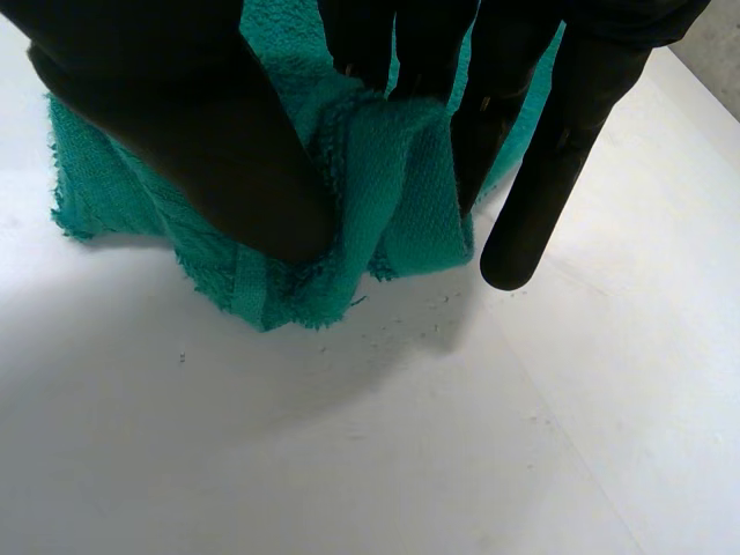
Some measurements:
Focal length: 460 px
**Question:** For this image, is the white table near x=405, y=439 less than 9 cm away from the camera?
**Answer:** no

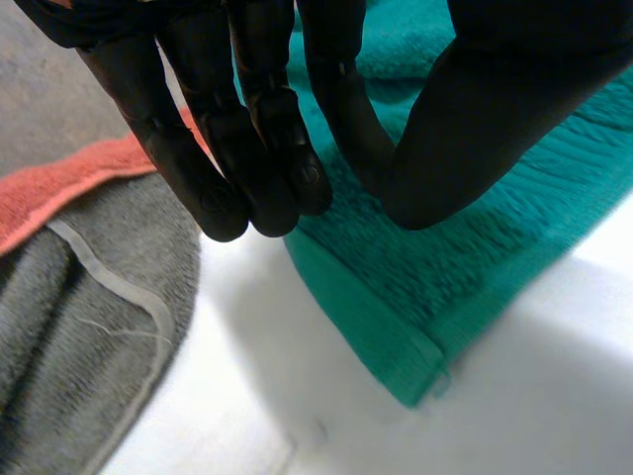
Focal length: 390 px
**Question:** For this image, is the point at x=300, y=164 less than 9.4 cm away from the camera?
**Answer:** no

